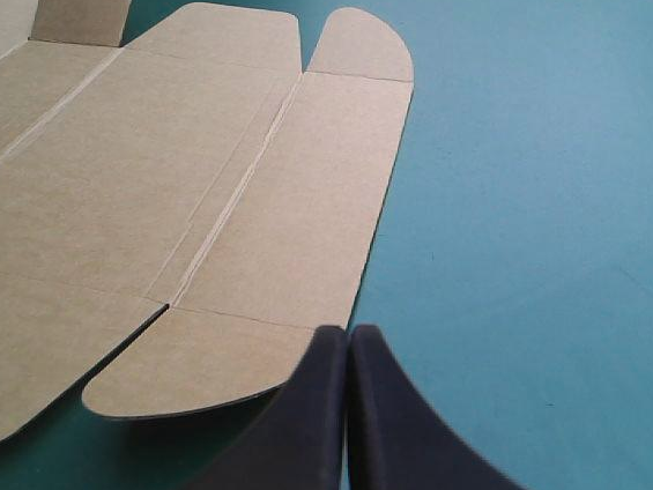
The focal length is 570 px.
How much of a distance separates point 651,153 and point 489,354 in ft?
0.768

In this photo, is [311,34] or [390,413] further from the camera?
[311,34]

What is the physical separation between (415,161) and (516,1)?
1.042 feet

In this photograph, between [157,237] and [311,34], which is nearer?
[157,237]

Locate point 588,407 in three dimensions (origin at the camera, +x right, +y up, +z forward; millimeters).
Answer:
(127, -78, 279)

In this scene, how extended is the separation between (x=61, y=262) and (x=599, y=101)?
0.426 m

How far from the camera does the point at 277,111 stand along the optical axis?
456mm

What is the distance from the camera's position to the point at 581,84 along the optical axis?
49.2cm

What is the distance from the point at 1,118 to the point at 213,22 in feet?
0.731

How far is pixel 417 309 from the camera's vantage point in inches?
12.75

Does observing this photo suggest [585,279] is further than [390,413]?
Yes

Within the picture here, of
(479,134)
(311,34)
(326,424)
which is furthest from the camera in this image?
(311,34)

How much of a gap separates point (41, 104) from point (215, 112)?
5.53 inches

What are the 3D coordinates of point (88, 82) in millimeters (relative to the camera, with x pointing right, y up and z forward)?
(-201, 138, 485)

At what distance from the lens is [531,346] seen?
0.997 feet

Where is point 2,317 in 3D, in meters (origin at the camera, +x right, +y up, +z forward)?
(-0.172, -0.038, 0.314)

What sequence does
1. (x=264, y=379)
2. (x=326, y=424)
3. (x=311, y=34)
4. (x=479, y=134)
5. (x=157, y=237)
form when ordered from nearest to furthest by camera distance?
(x=326, y=424) → (x=264, y=379) → (x=157, y=237) → (x=479, y=134) → (x=311, y=34)

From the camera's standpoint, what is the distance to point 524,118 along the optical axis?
45.8cm

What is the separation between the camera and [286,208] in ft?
1.224

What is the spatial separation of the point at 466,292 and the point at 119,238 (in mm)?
210

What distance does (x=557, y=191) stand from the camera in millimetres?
393

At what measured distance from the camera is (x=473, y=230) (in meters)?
0.369

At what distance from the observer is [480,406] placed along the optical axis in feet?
0.921
